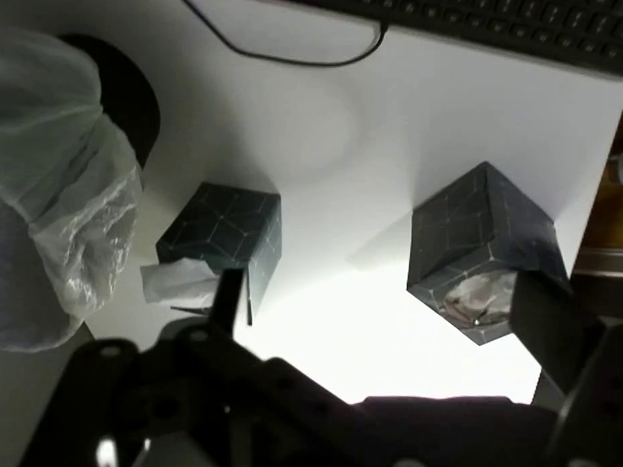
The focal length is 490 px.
* **camera-to-spot at pixel 613,274 distance:** 137.5 centimetres
* **straight-line distance the spot at pixel 407,64 to the spot at pixel 613,274:** 117.0 centimetres
* **line length the spot at pixel 46,182 to the spot at pixel 282,205:** 33.3 centimetres
* **the spot at pixel 282,205 z distance from camera:** 64.2 centimetres
* **sensor-to-spot at pixel 46,182 distance:** 34.6 centimetres
* **the spot at pixel 342,257 or the spot at pixel 407,64 farther away:** the spot at pixel 342,257
* **depth at the spot at pixel 461,309:** 51.6 centimetres
* **the spot at pixel 290,198 camera range:** 63.1 centimetres
